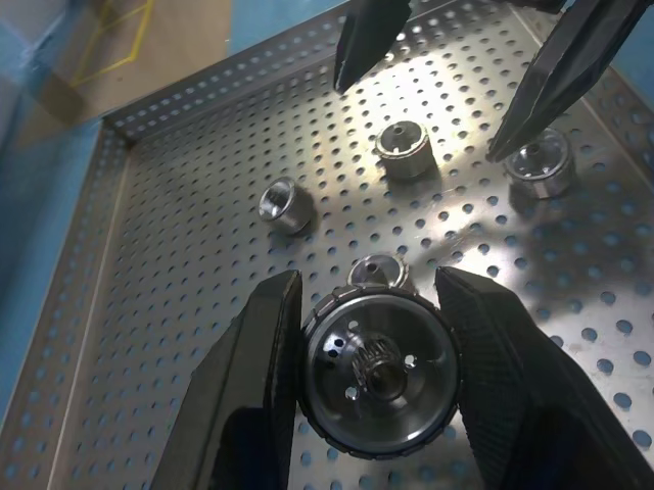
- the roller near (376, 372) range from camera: 8 centimeters.
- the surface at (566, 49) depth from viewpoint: 12 centimeters.
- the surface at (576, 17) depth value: 12 centimeters.
